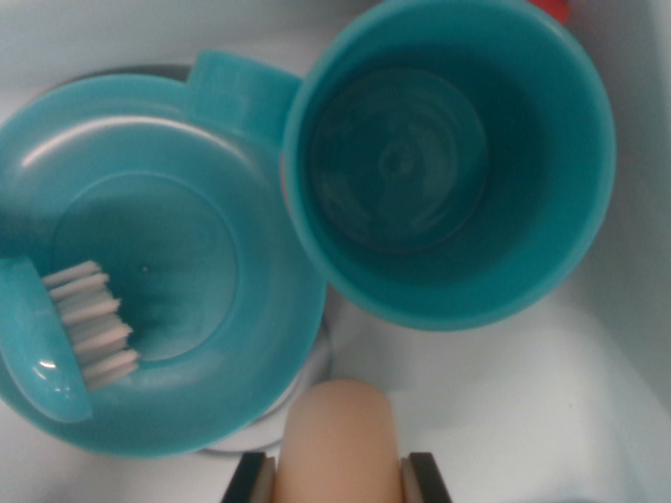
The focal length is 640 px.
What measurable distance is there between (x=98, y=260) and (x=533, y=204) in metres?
0.11

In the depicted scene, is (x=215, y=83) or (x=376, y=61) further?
(x=376, y=61)

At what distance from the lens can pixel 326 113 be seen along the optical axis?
147 mm

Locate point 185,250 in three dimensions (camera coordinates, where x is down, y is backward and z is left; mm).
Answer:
(-2, -171, 41)

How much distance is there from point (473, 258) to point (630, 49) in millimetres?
50

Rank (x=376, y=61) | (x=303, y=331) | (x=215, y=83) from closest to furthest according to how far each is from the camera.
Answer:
(x=215, y=83), (x=376, y=61), (x=303, y=331)

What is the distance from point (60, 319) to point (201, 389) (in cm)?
4.6

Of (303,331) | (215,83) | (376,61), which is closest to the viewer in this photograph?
(215,83)

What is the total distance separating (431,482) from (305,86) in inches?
3.16

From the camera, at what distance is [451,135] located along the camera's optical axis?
15.0 centimetres

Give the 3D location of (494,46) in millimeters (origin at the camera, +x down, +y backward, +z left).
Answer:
(-40, -120, -29)

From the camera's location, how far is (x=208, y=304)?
172 mm

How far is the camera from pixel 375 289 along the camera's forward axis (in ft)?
0.39

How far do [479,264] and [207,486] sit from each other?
0.10 meters

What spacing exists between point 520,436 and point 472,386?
2.0 centimetres

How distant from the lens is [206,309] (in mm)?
172

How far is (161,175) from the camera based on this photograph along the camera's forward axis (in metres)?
0.17

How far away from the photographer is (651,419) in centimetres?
14.7

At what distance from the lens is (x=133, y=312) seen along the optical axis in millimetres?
173

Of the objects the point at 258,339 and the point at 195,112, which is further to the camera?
the point at 258,339

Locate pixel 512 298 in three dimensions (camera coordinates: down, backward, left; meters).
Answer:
(0.007, -0.117, -0.031)

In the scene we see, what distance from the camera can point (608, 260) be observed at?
0.15 metres

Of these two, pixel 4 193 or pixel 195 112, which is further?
pixel 4 193
